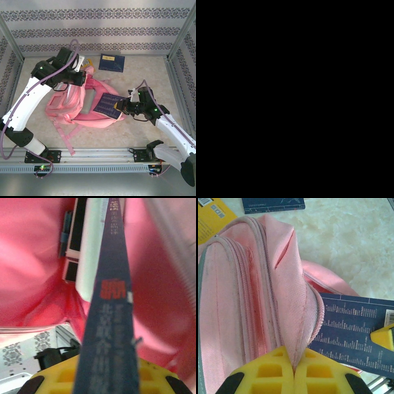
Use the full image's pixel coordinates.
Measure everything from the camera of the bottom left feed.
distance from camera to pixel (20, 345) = 72.7cm
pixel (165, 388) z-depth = 5.4cm
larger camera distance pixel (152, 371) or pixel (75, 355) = pixel (75, 355)
